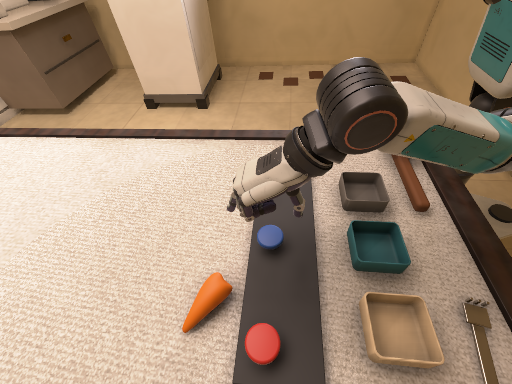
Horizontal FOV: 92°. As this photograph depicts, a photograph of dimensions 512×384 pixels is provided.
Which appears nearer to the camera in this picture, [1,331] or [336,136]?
[336,136]

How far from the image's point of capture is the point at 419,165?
633 mm

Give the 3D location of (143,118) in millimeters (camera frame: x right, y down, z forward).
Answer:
(-1063, -695, 2313)

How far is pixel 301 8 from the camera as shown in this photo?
253.2cm

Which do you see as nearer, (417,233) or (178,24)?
(417,233)

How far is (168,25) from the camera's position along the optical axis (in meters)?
1.886

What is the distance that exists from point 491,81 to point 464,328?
0.674 metres

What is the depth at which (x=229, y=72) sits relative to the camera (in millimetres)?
2917

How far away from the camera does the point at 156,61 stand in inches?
82.56

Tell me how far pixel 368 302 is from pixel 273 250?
184mm

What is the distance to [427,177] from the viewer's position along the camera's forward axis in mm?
603

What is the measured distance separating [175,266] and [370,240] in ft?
1.288

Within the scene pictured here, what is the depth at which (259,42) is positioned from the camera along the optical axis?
2.804m

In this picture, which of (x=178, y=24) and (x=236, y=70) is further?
(x=236, y=70)

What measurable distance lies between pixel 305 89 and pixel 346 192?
222.2cm

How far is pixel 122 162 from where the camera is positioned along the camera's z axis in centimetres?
71.2

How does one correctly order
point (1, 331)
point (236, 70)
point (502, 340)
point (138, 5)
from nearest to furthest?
1. point (502, 340)
2. point (1, 331)
3. point (138, 5)
4. point (236, 70)

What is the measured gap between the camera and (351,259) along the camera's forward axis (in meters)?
0.464

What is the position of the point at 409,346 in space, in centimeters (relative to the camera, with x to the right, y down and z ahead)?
(23.2, 23.3, 36.9)

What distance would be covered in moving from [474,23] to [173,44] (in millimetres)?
2382

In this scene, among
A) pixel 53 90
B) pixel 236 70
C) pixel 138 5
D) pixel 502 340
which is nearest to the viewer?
pixel 502 340

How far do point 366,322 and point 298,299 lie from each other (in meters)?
0.106

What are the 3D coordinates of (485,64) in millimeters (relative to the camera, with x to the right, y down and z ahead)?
(645, -358, 688)
